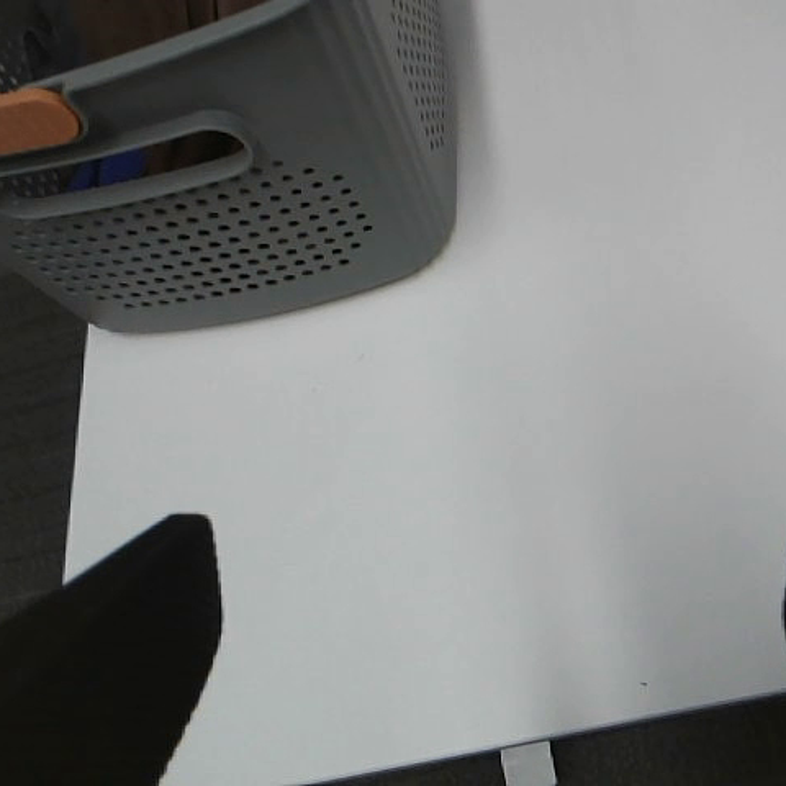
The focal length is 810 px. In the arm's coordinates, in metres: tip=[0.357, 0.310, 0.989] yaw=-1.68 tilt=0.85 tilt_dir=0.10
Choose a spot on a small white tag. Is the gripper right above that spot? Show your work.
Small white tag: at (526, 762)
Going straight down, the gripper lands at: (627, 696)
Gap right in the image ≈ -0.046 m
Gap up in the image ≈ -0.025 m
Image right, in the arm's axes = (cos(yaw), sin(yaw)) = (cos(-1.68), sin(-1.68)) = (-0.109, -0.994)
Image up, in the arm's axes = (-sin(yaw), cos(yaw)) = (0.994, -0.109)
Move = gap right · image right + gap up · image up = -0.046 · (-0.109, -0.994) + (-0.025) · (0.994, -0.109) = (-0.020, 0.048) m
Target = tip + move = (0.357, 0.310) + (-0.020, 0.048) = (0.337, 0.358) m
Distance to move = √((-0.020)² + 0.048²) = 0.052 m
Lined up (within 0.02 m)? 0.052 ≥ 0.02, so no
